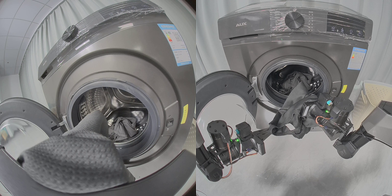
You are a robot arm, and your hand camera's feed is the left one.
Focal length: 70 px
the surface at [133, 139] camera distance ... 26.3 cm
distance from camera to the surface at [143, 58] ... 11.9 cm
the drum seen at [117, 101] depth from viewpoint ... 46.2 cm
